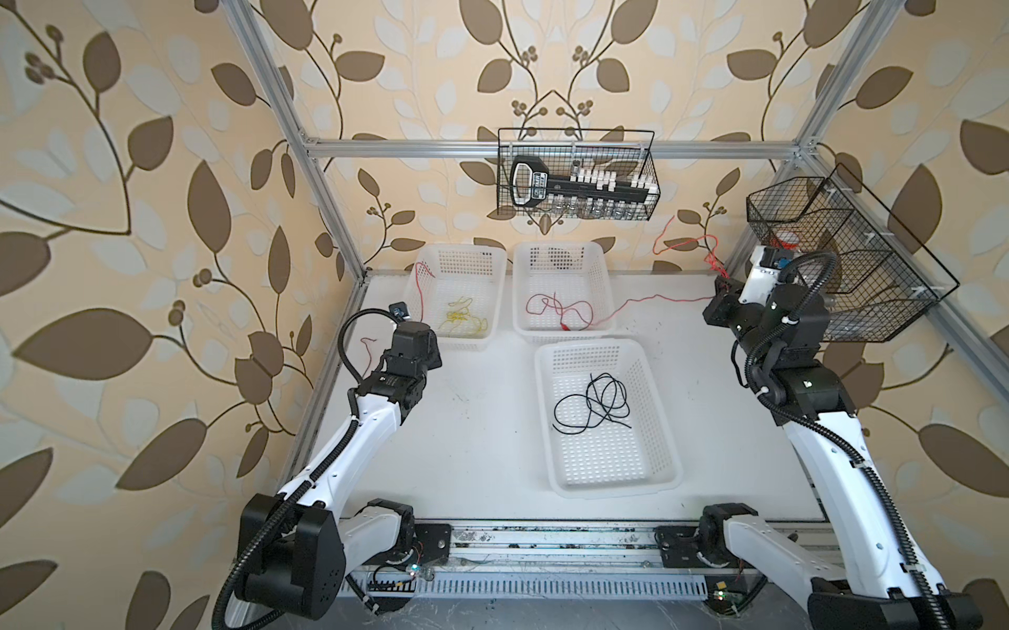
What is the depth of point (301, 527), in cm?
39.6
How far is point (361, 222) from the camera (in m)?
1.125
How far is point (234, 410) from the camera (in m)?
0.738
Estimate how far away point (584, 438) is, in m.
0.889
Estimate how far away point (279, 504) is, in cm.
41.8
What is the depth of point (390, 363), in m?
0.639
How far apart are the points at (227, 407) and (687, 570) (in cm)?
91.4
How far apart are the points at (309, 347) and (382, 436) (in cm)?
58.9
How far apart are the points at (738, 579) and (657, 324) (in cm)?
59.7
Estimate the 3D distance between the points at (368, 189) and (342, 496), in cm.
82.7
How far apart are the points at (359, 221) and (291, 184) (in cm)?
21.6
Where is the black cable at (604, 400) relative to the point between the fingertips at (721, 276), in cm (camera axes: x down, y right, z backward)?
27.6, -15.5, -24.5
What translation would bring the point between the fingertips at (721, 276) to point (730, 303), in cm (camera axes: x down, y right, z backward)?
5.0, -3.2, 8.8
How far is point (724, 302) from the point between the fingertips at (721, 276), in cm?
10.8
